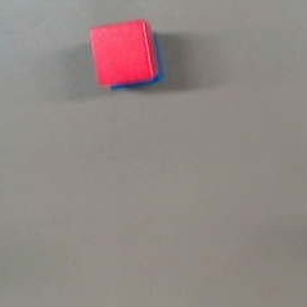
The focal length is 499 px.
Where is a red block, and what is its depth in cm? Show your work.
Position in the image: (121, 51)
Opposite edges: (119, 22), (131, 86)
Apparent span = √((131 - 119)² + (86 - 22)²) = 65 px
True span ≈ 5.6 cm
Depth = focal length × true span / apparent span = 499 × 5.6 / 65 = 43.0 cm
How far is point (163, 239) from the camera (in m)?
0.57
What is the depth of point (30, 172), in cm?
55.8
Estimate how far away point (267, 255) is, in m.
0.57
